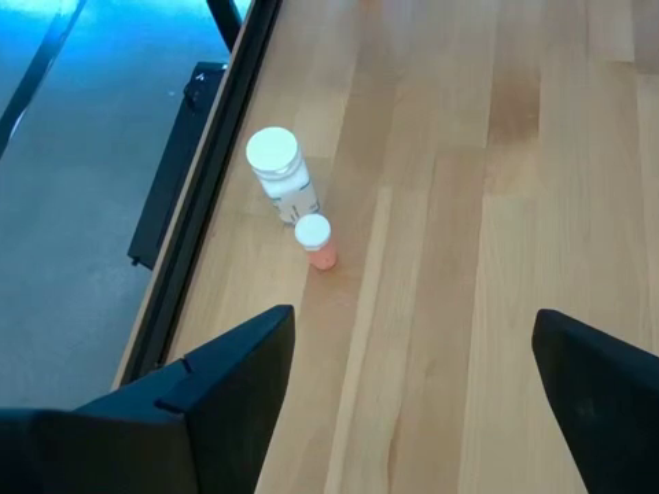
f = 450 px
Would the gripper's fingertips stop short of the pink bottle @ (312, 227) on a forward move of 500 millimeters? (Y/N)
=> N.
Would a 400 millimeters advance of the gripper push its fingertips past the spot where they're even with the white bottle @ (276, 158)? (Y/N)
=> Y.
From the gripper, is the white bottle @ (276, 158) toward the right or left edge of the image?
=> Left.
